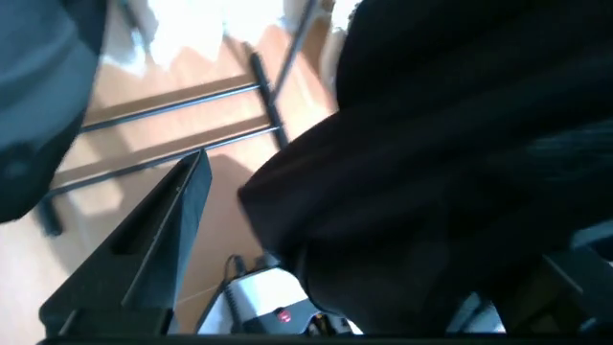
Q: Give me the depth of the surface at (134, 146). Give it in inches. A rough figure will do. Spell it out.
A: thirty-nine inches
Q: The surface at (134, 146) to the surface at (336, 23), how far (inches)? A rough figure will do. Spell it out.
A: twenty-nine inches
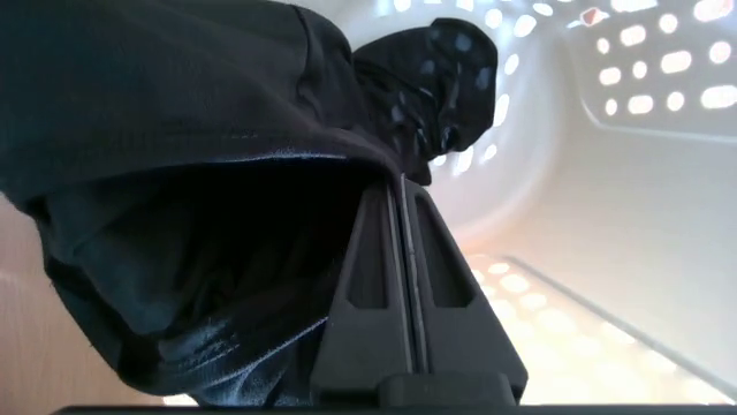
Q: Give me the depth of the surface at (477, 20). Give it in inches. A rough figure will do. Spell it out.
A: seventeen inches
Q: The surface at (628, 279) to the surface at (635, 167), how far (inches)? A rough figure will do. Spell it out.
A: five inches
